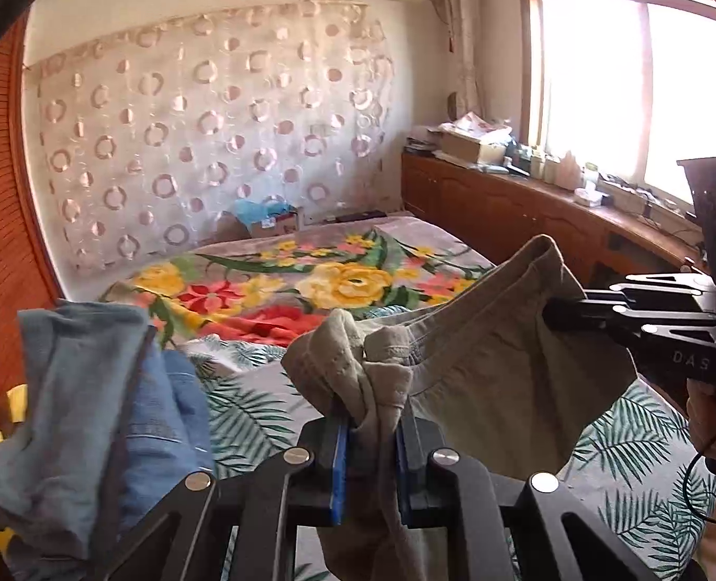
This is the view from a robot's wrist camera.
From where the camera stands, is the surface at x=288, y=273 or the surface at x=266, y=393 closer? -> the surface at x=266, y=393
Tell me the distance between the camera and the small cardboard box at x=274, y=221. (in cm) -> about 174.7 centimeters
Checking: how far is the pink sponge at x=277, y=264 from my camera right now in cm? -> I don't see the pink sponge anywhere in the frame.
